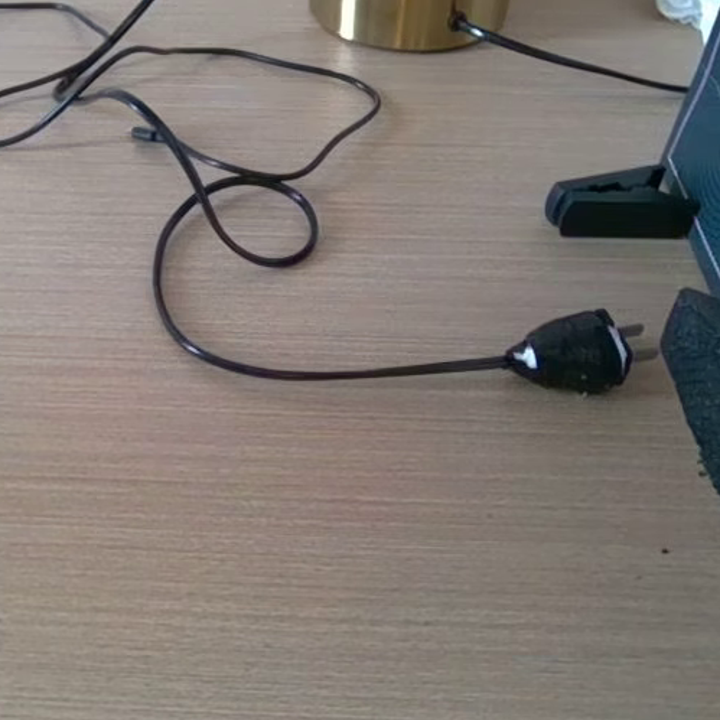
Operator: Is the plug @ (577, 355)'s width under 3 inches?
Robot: yes
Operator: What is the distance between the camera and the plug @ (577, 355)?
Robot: ~13.8 inches
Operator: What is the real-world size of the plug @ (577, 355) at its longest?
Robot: ~1.8 inches
